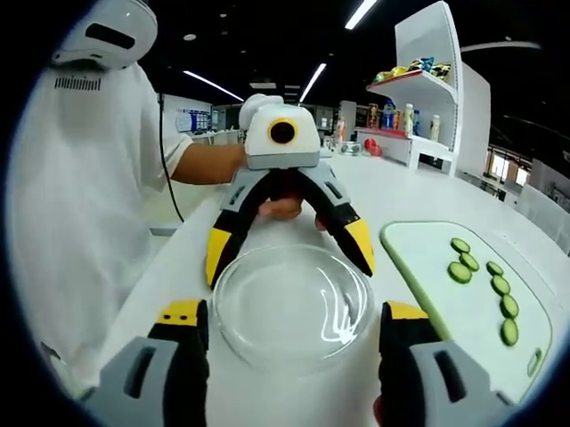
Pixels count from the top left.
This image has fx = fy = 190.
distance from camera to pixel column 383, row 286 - 0.14 m
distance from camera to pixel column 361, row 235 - 0.15 m
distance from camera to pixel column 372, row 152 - 0.93 m
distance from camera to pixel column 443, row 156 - 0.76 m
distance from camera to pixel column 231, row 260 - 0.15 m
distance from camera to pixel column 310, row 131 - 0.17 m
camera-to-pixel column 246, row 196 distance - 0.17 m
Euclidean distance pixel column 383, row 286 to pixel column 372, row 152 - 0.95 m
